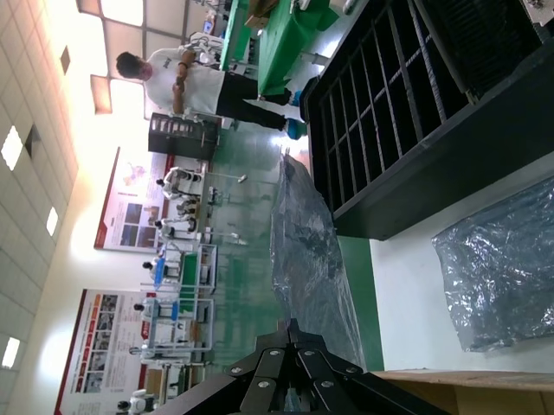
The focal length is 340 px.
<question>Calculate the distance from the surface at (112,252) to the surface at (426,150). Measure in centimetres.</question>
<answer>about 734.3 centimetres</answer>
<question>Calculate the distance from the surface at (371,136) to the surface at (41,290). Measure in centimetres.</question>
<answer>about 749.9 centimetres</answer>
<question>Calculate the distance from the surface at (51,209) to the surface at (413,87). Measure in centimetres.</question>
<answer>about 734.3 centimetres</answer>
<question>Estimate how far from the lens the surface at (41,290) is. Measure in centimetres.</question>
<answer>about 629.3 centimetres</answer>
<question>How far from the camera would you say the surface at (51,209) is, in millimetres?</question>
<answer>about 6347 millimetres</answer>
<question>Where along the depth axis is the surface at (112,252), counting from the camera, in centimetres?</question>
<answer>about 680.9 centimetres</answer>
